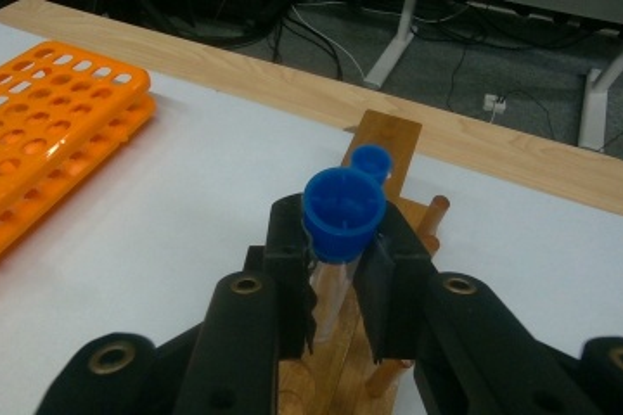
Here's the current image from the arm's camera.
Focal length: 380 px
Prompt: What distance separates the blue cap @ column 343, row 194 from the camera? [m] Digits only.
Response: 0.087

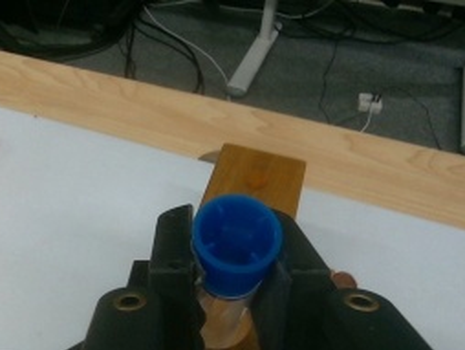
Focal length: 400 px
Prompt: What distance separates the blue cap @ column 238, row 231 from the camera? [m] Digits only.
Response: 0.088

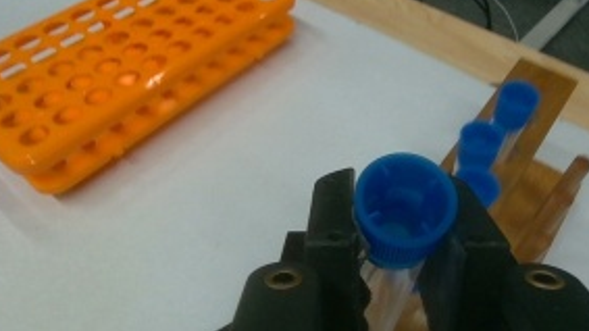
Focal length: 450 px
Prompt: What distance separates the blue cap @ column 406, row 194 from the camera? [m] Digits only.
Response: 0.085

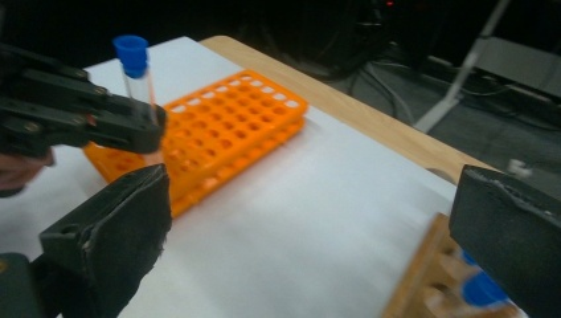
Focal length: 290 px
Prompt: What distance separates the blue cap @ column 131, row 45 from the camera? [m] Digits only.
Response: 0.159

